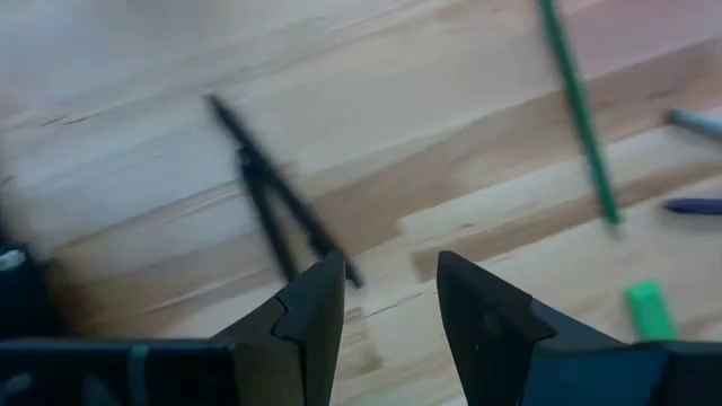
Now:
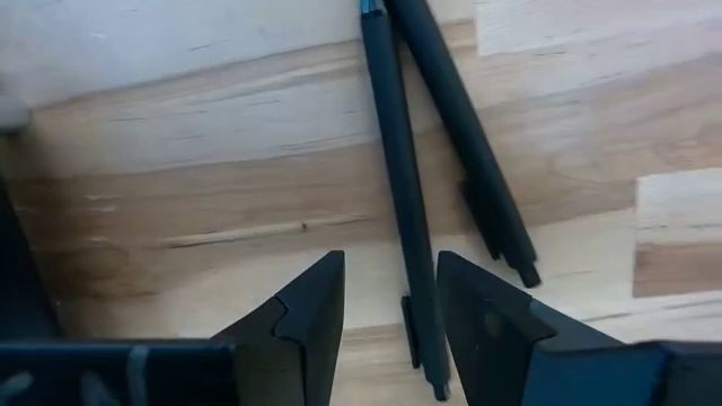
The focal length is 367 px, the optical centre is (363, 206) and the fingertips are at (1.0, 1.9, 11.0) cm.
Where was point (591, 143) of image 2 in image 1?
[368, 208]
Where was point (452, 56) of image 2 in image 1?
[289, 180]
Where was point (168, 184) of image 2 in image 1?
[145, 275]
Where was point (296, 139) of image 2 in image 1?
[212, 236]
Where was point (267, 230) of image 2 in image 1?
[214, 287]
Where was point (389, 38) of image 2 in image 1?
[256, 175]
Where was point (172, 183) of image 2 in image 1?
[147, 274]
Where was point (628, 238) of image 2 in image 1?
[403, 251]
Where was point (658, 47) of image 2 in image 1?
[386, 157]
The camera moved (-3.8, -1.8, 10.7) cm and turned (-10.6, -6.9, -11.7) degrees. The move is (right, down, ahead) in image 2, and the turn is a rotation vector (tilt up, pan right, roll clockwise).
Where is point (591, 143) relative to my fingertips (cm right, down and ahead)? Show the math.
Same point in image 1: (368, 208)
Lens distortion: small
With the camera's turn undone = (368, 208) rotated by (10.6, 6.9, 11.7) degrees = (419, 145)
Shift in x = 419 − 591 = -172 px
Pixels from centre = 419 − 363 = 56 px
Depth = (focal length × move right − pixels from centre × move ahead) ÷ shift = (367 × (-3.8) − 56 × 10.7) ÷ (-172) = (-1394.6 − 599.2) ÷ (-172) = -1993.8 ÷ (-172) = 11.6 cm
Right of the camera = (x − centre x) × depth ÷ focal length = (591 − 363) × 11.6 ÷ 367 = 7.2 cm
Down from the camera = (y − centre y) × depth ÷ focal length = (143 − 206) × 11.6 ÷ 367 = -2.0 cm
Offset = (right, down, depth) − fingertips = (7.2, -2.0, 11.6) − (1.0, 1.9, 11.0) = (6.2, -3.9, 0.6) cm
Between the fingers? no
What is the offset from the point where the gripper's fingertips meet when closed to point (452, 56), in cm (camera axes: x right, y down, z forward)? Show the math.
Same point in image 1: (289, 180)
Lens distortion: small
With the camera's turn undone = (289, 180) rotated by (10.6, 6.9, 11.7) degrees = (346, 101)
Shift in x = 346 − 452 = -106 px
Pixels from centre = 346 − 363 = -17 px
Depth = (focal length × move right − pixels from centre × move ahead) ÷ shift = (367 × (-3.8) − (-17) × 10.7) ÷ (-106) = (-1394.6 − (-181.9)) ÷ (-106) = -1212.7 ÷ (-106) = 11.4 cm
Right of the camera = (x − centre x) × depth ÷ focal length = (452 − 363) × 11.4 ÷ 367 = 2.8 cm
Down from the camera = (y − centre y) × depth ÷ focal length = (56 − 206) × 11.4 ÷ 367 = -4.7 cm
Offset = (right, down, depth) − fingertips = (2.8, -4.7, 11.4) − (1.0, 1.9, 11.0) = (1.8, -6.6, 0.4) cm
Between the fingers? no
